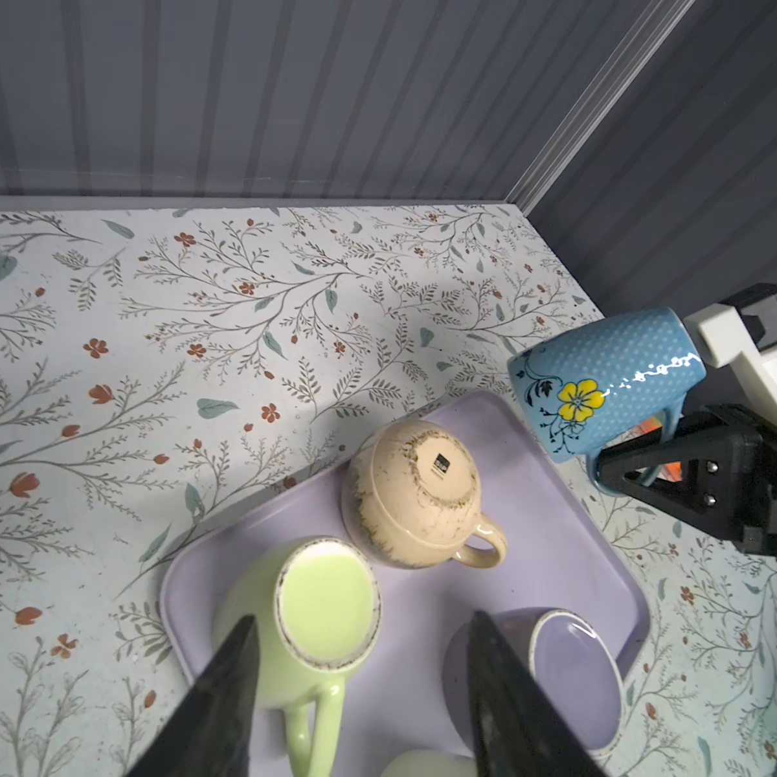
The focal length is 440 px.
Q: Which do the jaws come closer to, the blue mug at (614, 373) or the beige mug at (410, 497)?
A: The beige mug.
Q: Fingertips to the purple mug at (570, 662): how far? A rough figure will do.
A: Approx. 25 centimetres.
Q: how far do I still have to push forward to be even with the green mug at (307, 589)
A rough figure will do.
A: Approx. 9 centimetres.
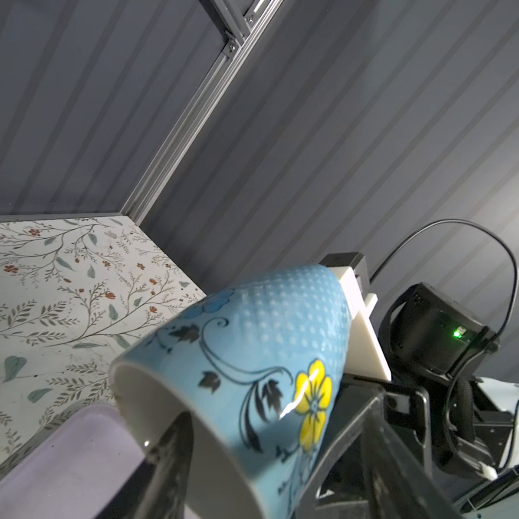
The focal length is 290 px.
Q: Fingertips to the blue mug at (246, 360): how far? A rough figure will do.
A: Approx. 2 centimetres.
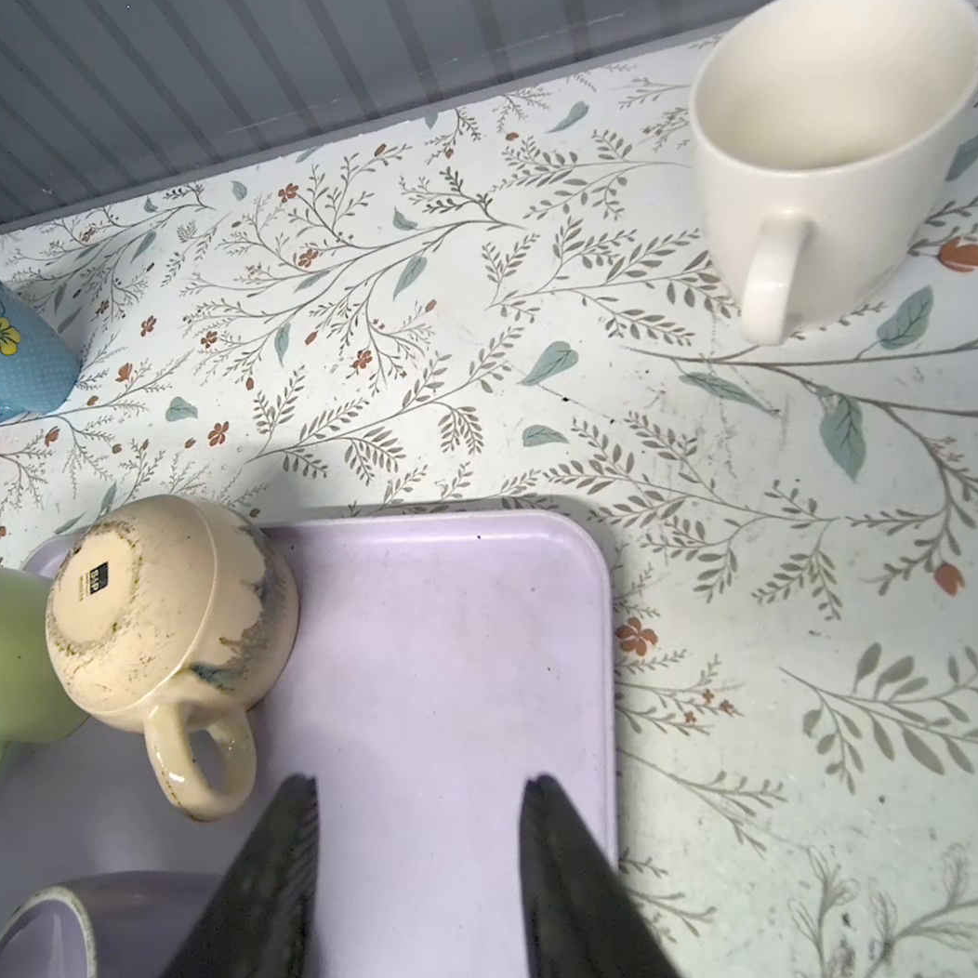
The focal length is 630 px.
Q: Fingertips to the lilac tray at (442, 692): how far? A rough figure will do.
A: Approx. 19 centimetres.
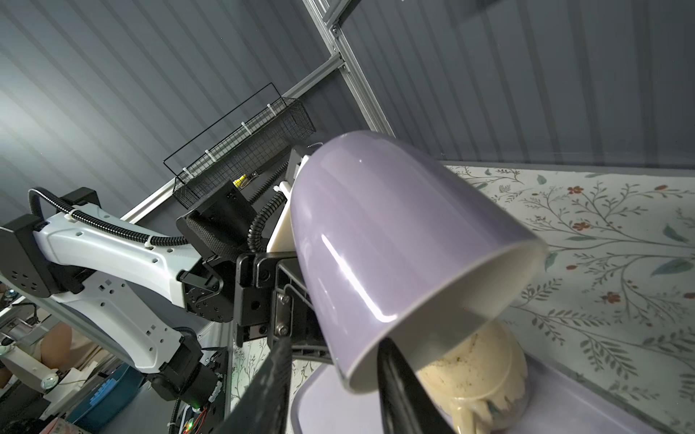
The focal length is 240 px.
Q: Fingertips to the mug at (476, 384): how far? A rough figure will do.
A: Approx. 18 centimetres.
